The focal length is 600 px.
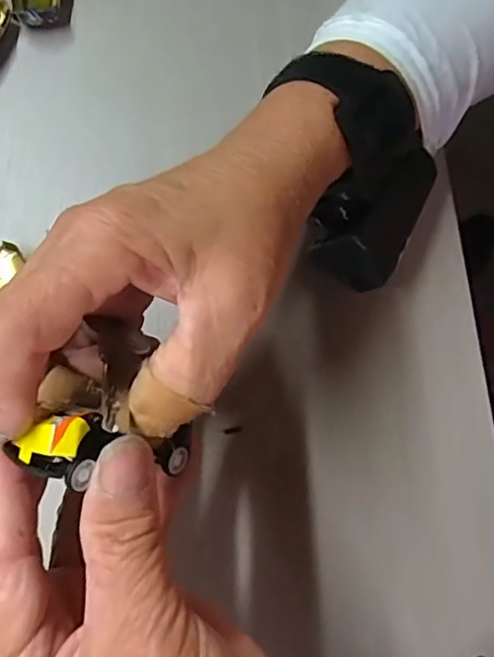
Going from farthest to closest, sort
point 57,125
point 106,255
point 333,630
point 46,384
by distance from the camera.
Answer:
point 57,125 → point 333,630 → point 46,384 → point 106,255

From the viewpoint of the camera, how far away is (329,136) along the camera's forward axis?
0.216 meters

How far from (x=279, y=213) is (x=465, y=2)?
0.152 metres

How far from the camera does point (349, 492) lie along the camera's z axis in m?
0.288

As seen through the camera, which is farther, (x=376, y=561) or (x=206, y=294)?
(x=376, y=561)

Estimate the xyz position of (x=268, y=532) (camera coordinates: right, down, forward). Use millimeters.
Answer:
(7, 84, 279)

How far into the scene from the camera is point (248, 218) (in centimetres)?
18.6

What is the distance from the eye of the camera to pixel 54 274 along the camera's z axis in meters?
0.163

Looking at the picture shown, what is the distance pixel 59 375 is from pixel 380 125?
0.495 feet

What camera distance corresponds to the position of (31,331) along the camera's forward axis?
0.160 metres

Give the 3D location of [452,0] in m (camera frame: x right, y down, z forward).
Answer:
(0.092, -0.146, 0.257)

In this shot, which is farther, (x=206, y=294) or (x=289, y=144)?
(x=289, y=144)

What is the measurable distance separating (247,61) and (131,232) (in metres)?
0.196

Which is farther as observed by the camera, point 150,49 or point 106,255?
point 150,49

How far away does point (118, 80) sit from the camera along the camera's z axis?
32.6cm

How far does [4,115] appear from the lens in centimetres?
31.3

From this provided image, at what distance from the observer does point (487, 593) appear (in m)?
0.278

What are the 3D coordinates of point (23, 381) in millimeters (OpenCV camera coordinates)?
(-61, 14, 162)

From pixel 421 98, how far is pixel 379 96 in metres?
0.038

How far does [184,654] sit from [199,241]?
0.356 feet

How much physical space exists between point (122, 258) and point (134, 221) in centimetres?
1.2

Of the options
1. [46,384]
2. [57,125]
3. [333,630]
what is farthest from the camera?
[57,125]

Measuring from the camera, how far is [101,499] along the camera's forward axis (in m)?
0.178
